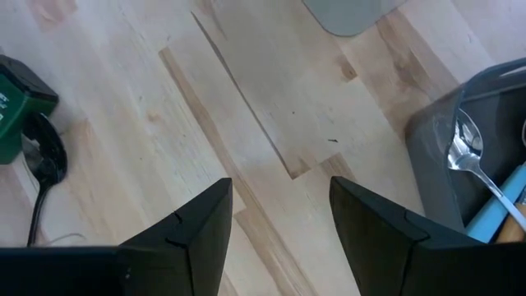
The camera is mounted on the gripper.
> Tell me the along-axis distance from the gripper's tips to the spoon at 464,155.
Options: 7.4 cm | 14.0 cm
7.4 cm
> The gripper must shift which way to line up with the spoon at 464,155, left or right?
Options: left | right
right
